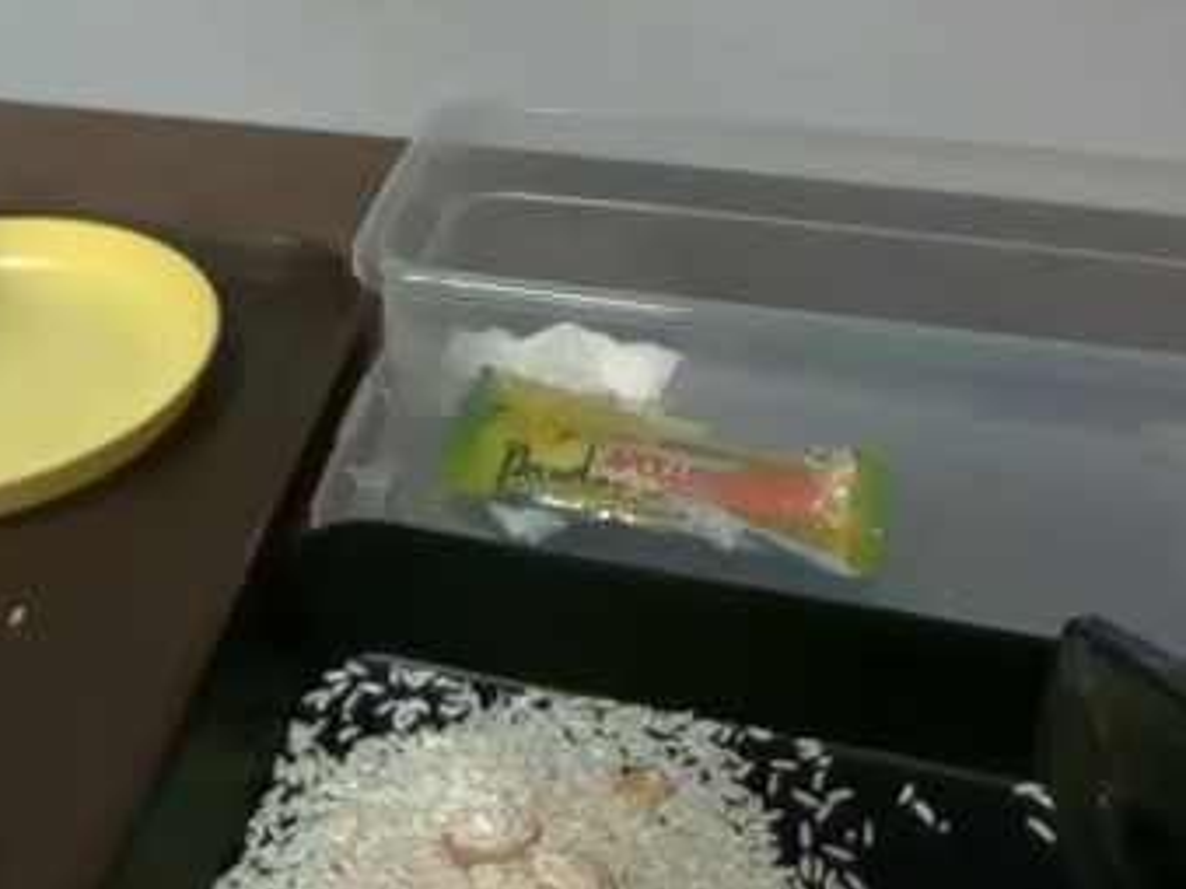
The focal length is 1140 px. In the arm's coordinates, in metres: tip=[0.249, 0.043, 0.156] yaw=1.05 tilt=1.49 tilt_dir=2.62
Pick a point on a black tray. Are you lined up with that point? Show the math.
Black tray: at (907, 687)
Where the gripper would land, going straight down: below the picture
Offset right in the picture ≈ 0.110 m
Offset up in the picture ≈ 0.131 m
Picture right, in the arm's axes = (cos(yaw), sin(yaw)) = (cos(1.05), sin(1.05)) = (0.498, 0.867)
Picture up, in the arm's axes = (-sin(yaw), cos(yaw)) = (-0.867, 0.498)
Move = offset right × picture right + offset up × picture up = 0.110 × (0.498, 0.867) + 0.131 × (-0.867, 0.498) = (-0.059, 0.161) m
Target = tip + move = (0.249, 0.043) + (-0.059, 0.161) = (0.190, 0.204) m
Distance to move = √((-0.059)² + 0.161²) = 0.171 m
Lined up (within 0.02 m)? 0.171 ≥ 0.02, so no
